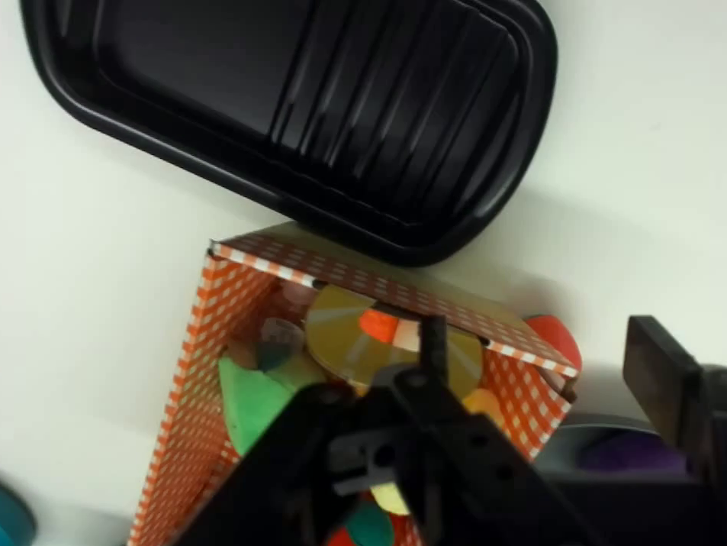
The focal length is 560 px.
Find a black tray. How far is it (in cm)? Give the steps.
Location: (352, 108)
Edge pixels: (104, 132), (541, 132)
Size in the image = 541 − 104 = 437 px
Physical size ≈ 22.7 cm
Depth = focal length × physical size / size in the image = 560 × 22.7 / 437 = 29.1 cm
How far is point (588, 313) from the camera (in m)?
0.358
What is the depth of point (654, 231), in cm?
33.0
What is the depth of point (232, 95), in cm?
30.7
